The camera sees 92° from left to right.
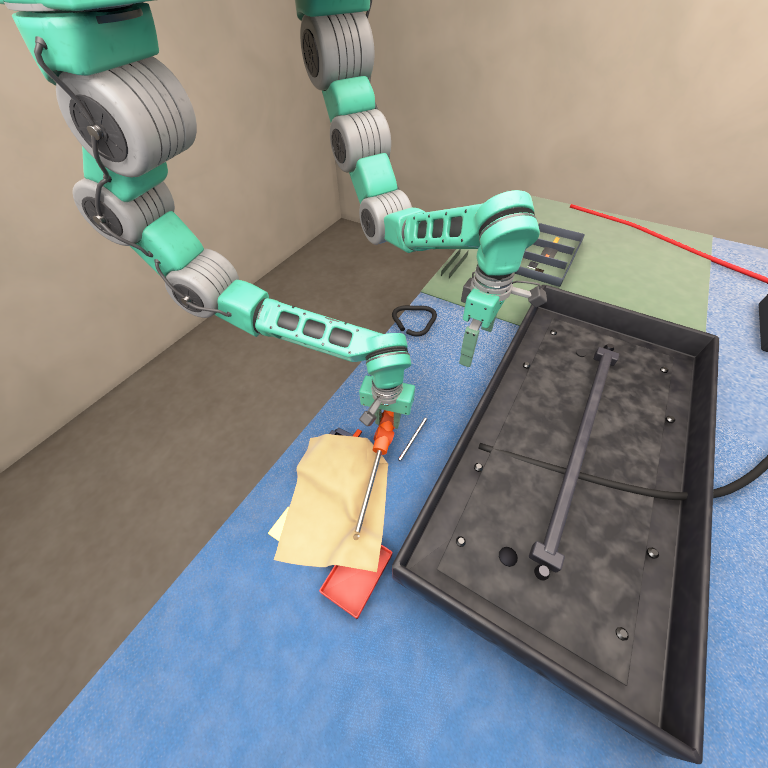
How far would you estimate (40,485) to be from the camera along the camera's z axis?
1.619 metres

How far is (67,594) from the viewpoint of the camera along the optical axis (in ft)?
4.423

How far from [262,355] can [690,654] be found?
2007 millimetres

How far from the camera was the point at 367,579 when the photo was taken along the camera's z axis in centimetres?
71.3

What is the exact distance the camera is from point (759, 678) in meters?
0.613

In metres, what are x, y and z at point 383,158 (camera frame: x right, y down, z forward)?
(-0.001, -0.490, 0.800)

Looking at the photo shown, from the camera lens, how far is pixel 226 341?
2174 millimetres

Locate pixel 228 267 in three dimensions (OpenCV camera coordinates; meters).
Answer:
(-0.295, -0.221, 0.700)

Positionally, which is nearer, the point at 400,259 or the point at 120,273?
the point at 120,273

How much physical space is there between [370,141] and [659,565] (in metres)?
1.032

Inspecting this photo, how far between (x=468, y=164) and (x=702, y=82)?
3.617ft

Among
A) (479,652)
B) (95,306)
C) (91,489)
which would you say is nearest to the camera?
(479,652)

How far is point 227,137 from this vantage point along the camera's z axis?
1963 mm

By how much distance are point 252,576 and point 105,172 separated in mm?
713

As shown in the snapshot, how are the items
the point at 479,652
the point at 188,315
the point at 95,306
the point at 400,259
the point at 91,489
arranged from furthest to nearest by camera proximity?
the point at 400,259, the point at 188,315, the point at 95,306, the point at 91,489, the point at 479,652

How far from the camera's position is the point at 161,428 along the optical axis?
1797 mm

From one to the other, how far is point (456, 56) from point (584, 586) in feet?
8.092

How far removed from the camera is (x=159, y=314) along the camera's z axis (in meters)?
2.022

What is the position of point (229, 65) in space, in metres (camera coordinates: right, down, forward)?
(-0.766, -1.580, 1.827)

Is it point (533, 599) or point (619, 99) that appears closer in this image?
point (533, 599)

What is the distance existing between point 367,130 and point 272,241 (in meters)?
1.962

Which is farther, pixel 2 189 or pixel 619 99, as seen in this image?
pixel 619 99

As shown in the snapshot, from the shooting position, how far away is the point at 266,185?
230.3 cm
